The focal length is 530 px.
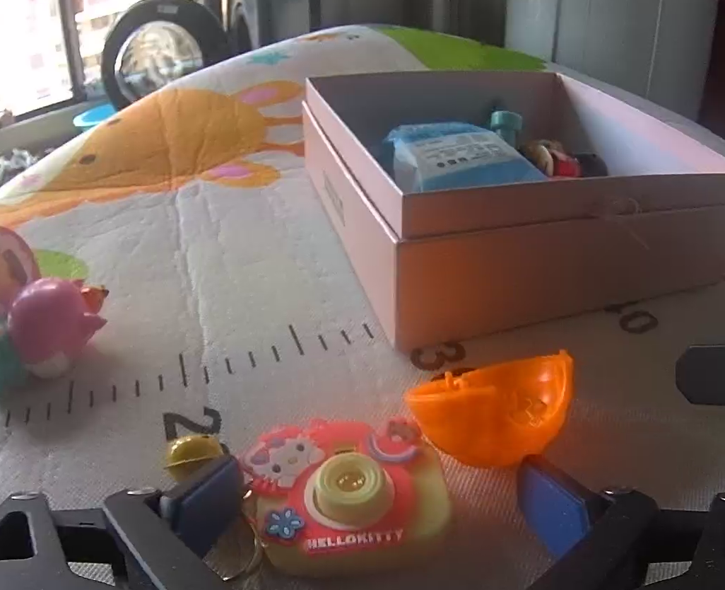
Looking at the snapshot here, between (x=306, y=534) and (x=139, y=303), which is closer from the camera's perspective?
(x=306, y=534)

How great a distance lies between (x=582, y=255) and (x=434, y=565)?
14.0 centimetres

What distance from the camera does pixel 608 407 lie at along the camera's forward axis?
0.613 ft

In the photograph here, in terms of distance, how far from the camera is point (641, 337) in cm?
22.0

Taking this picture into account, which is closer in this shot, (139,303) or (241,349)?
(241,349)

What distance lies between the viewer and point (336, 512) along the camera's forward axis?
0.129 metres

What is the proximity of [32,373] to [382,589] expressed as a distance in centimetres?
16.8

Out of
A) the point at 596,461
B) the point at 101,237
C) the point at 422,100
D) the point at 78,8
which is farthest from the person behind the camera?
the point at 78,8

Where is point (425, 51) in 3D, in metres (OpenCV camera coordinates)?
(0.068, -0.276, 0.551)

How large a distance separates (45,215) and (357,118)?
0.233 m

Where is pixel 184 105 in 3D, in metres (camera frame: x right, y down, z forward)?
(-0.163, -0.175, 0.445)

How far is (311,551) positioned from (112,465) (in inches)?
3.38

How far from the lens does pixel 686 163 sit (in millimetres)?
260

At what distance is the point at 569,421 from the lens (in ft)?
0.599

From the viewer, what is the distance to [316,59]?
1.718 ft

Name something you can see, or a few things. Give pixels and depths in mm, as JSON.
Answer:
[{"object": "blue packet", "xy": [463, 154], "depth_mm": 277}, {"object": "play mat", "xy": [208, 264], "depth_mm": 274}]

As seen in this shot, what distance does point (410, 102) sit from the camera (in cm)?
34.8

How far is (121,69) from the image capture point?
1.571 m
